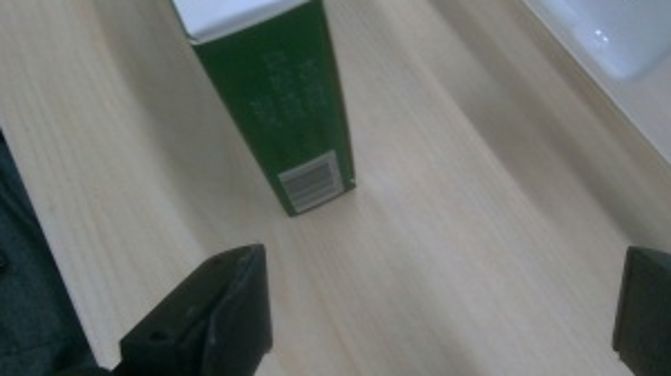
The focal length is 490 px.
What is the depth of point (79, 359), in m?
0.250
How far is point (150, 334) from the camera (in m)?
0.065
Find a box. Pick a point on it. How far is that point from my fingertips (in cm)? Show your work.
Where the fingertips would meet: pixel (435, 267), depth ≈ 11.2 cm
Box: pixel (251, 12), depth ≈ 9.2 cm
Ahead = object depth − fingertip depth = 9.2 − 11.2 = -2.0 cm
Right of the fingertips ≈ -3.7 cm
Down from the fingertips ≈ -5.0 cm
Straight-line distance = √(ahead² + right² + down²) = √((-2.0)² + (-3.7)² + (-5.0)²) = 6.5 cm
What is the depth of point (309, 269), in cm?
17.3
